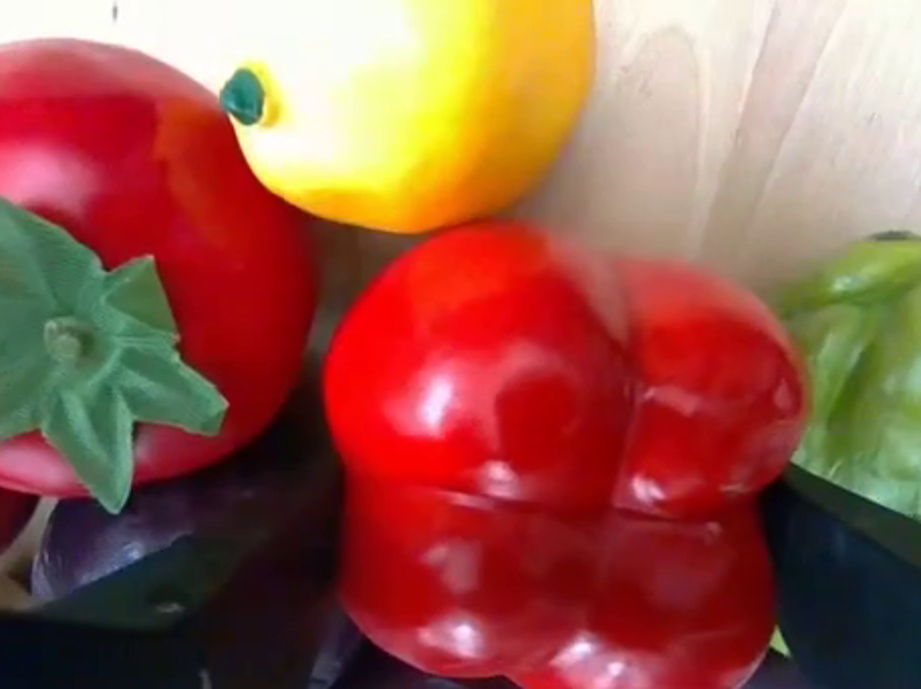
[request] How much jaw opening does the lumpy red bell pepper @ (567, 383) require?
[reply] approximately 6.1cm
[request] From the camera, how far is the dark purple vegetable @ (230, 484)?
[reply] approximately 12.0cm
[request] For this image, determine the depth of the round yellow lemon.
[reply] approximately 8.8cm
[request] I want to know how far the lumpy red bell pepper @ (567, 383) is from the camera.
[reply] approximately 7.9cm
